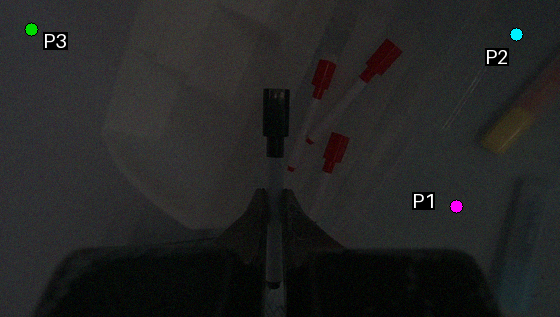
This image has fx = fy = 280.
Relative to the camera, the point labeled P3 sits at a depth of 304 millimetres.
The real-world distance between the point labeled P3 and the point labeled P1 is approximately 495 millimetres.
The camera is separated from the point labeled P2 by 280 millimetres.
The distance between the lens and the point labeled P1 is 300 millimetres.
